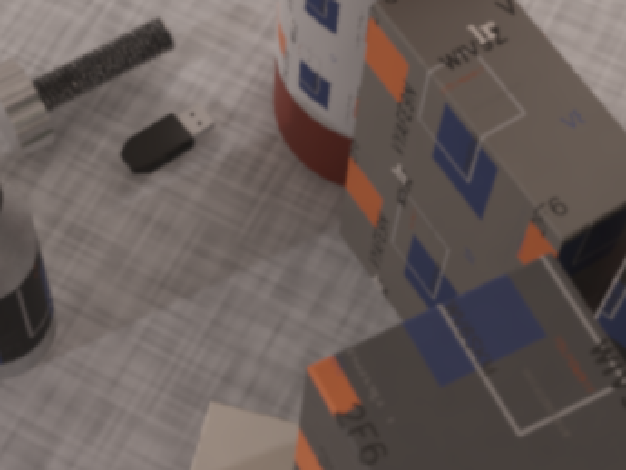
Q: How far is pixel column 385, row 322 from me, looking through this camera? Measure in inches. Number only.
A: 24.2
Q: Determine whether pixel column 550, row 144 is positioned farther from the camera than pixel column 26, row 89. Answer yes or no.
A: No
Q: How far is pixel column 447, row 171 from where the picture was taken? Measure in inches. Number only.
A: 19.8
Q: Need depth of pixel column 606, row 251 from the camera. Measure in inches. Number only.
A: 19.4
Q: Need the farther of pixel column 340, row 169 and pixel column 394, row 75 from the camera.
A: pixel column 340, row 169
